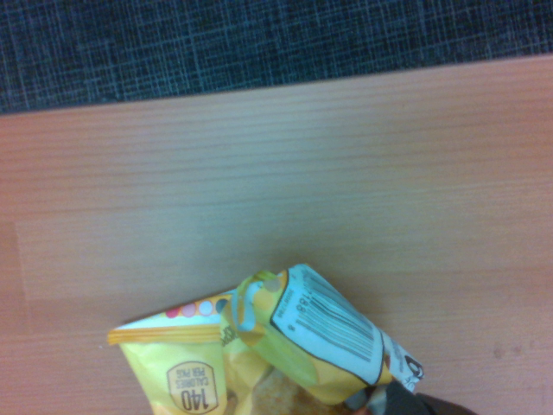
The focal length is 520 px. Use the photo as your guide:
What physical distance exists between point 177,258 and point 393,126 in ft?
0.313

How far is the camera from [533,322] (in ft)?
0.623

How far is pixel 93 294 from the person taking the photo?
0.681 ft

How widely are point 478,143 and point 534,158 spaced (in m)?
0.020

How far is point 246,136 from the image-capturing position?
0.644 feet

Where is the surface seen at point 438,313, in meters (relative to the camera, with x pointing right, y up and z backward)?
(0.059, -0.041, -0.193)

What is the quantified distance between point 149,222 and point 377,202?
3.44 inches

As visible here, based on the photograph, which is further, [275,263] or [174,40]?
[174,40]

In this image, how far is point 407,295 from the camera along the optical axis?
19.4cm

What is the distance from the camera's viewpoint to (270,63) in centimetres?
67.3

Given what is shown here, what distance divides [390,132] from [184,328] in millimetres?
104

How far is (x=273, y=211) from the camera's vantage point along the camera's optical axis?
0.198m

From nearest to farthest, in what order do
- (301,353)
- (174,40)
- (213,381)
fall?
(301,353), (213,381), (174,40)

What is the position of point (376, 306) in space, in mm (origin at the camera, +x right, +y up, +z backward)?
(37, -39, -196)

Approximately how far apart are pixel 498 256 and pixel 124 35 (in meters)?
0.616

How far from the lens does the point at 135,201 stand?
0.203 metres

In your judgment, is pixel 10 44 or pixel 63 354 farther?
pixel 10 44

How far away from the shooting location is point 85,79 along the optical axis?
701 millimetres

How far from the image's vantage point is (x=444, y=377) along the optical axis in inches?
7.66

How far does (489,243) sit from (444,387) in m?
0.056

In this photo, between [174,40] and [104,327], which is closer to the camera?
[104,327]

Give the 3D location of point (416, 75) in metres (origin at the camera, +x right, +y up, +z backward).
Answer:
(0.049, 0.045, -0.188)

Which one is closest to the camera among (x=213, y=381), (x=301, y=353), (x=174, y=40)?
(x=301, y=353)
